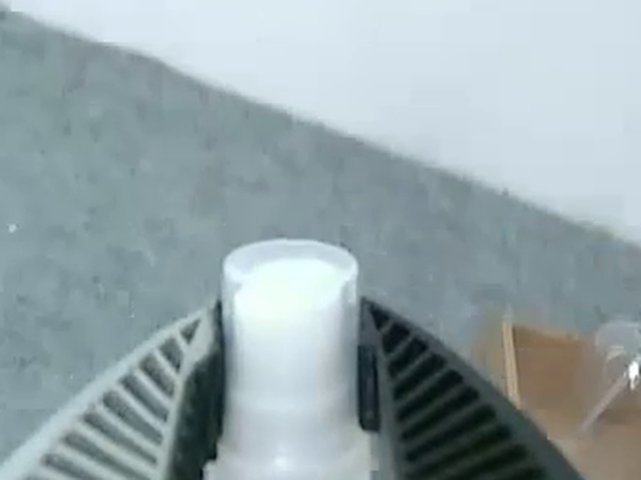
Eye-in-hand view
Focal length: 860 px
From the viewpoint of this photo, point (259, 176) is 0.51 m away.
The image puts point (123, 140) at a depth of 0.49 m.
Point (454, 322) and point (213, 243) sit about 0.14 m from each other.
From the lens, point (454, 322) is about 0.47 m away.
From the viewpoint of this photo, point (322, 222) is 0.50 m away.
From the lens, point (496, 134) is about 0.54 m away.
